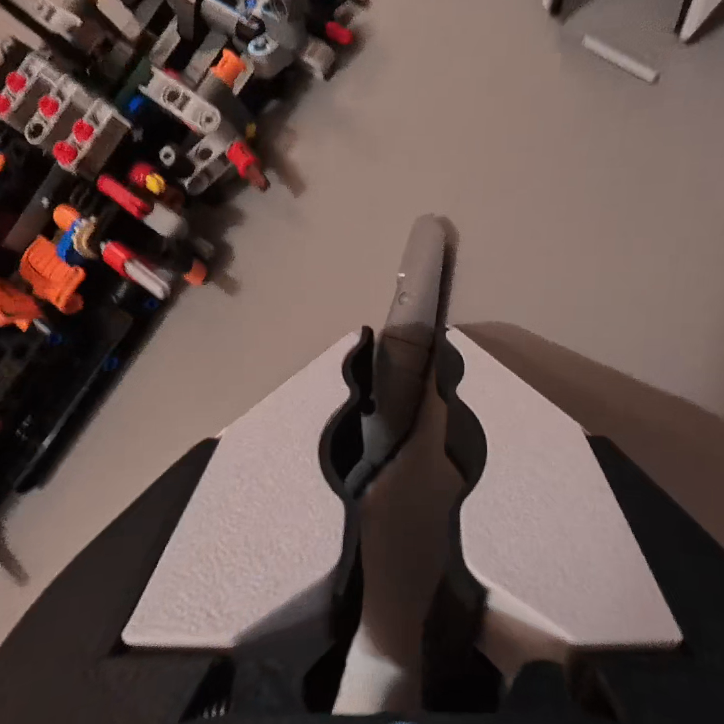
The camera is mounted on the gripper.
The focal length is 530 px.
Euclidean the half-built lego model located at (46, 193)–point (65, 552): 11.4 centimetres
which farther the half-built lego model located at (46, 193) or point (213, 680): the half-built lego model located at (46, 193)
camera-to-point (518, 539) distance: 7.2 centimetres
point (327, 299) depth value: 16.8 centimetres
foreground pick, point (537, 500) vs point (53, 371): point (537, 500)
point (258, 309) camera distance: 17.5 centimetres
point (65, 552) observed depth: 18.0 centimetres
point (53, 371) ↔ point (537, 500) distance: 15.7 centimetres
